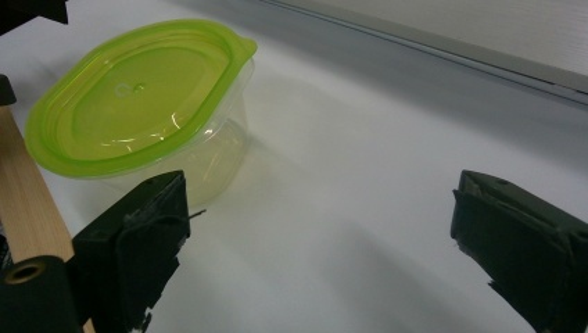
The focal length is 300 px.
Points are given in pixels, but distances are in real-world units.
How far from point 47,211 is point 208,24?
177mm

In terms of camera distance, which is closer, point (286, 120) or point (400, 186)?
point (400, 186)

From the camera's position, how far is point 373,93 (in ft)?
0.642

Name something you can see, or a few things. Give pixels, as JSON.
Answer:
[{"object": "container", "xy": [139, 118]}]

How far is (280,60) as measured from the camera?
0.771 ft

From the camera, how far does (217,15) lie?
0.293 metres

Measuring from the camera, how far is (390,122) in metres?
0.180

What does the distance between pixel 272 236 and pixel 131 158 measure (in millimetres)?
76

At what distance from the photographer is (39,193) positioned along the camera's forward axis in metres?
0.225

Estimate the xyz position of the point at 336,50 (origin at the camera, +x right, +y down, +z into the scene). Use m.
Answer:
(0.032, -0.087, 0.228)

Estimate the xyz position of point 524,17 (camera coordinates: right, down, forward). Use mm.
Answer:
(142, -92, 184)

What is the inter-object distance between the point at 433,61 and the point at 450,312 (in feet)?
0.505

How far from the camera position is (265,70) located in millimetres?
232

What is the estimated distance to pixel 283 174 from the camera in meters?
0.176

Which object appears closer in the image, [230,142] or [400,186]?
[400,186]

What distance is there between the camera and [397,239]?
142 mm

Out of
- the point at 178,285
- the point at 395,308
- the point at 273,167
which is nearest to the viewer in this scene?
the point at 395,308

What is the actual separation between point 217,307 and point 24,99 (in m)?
0.280
